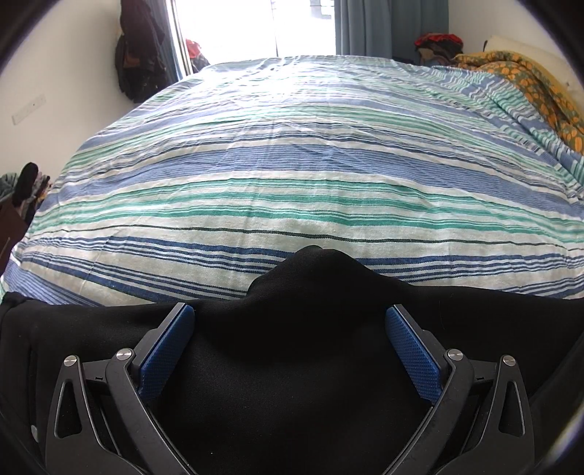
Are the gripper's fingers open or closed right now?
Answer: The gripper is open, with its two fingers spread apart.
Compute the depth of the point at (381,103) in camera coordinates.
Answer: 349 millimeters
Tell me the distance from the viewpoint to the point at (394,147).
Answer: 228 millimeters
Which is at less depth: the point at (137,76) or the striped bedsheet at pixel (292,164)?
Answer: the striped bedsheet at pixel (292,164)
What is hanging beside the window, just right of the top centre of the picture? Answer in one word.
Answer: Curtain
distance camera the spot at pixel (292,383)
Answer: 85 millimeters
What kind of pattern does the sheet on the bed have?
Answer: Blue, green and white stripes
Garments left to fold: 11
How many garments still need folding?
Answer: 11 garments
